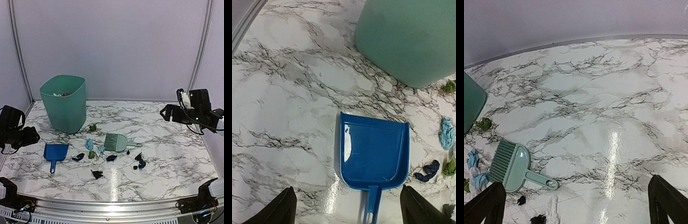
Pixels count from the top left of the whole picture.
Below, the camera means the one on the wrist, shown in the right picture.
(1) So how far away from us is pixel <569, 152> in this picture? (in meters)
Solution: Approximately 0.322 meters.
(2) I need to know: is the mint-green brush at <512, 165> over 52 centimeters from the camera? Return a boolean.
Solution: false
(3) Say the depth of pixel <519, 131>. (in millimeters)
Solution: It's roughly 383 millimeters from the lens.
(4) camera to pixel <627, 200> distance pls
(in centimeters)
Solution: The depth is 24.8 centimeters.
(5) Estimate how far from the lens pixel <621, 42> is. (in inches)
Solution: Roughly 16.5 inches from the viewpoint.
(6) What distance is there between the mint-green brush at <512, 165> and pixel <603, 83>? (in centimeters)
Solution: ~28.8 centimeters
